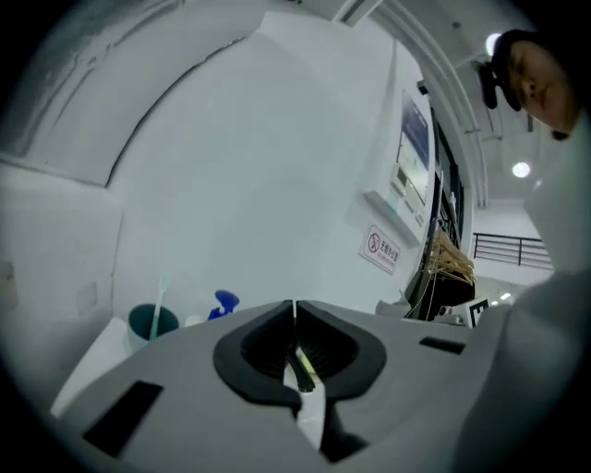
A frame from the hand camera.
Tell me how far into the scene point (346, 243) sits, measured from the camera.

39.4 cm

What distance is point (212, 114) from the camera at?

22.8 cm

quick check: point (385, 190) or point (231, 186) closer to cam?

Point (231, 186)

Range to point (307, 244)?

34.3 cm

Give me the direct distance from point (346, 243) to point (385, 190).

21.3 cm

